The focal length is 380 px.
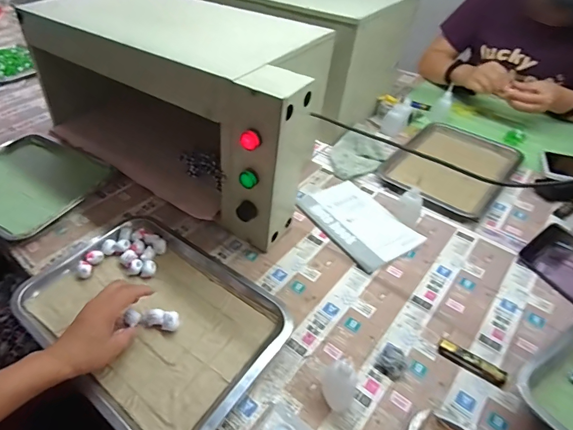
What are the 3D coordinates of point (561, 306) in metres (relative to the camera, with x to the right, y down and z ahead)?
(0.393, 0.134, 0.643)

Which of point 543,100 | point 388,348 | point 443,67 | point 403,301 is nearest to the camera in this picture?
point 388,348

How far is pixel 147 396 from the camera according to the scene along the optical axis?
44.4 centimetres

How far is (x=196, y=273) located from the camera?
590mm

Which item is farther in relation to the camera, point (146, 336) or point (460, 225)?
point (460, 225)

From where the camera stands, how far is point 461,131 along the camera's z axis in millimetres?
974

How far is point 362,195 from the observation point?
0.783 meters

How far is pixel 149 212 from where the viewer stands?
679 millimetres

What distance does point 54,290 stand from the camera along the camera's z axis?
0.522 metres

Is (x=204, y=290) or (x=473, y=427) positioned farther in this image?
(x=204, y=290)

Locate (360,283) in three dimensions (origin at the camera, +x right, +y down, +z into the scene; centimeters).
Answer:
(10.9, 10.7, 63.2)

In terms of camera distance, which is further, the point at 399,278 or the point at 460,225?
the point at 460,225

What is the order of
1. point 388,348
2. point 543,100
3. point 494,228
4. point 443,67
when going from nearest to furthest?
point 388,348 < point 494,228 < point 543,100 < point 443,67

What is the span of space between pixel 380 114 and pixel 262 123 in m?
0.563

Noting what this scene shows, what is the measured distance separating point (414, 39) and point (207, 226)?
1814mm

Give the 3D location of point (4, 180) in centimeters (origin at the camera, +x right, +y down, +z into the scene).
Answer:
(-57.7, -6.9, 69.8)

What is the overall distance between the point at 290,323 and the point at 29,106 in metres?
0.890

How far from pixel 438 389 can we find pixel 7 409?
495 millimetres

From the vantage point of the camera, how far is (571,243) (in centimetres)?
66.4

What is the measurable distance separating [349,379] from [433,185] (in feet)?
1.643

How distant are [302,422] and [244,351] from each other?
0.352 feet

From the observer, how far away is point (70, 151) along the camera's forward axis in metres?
0.763

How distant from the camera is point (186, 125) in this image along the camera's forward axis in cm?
80.9
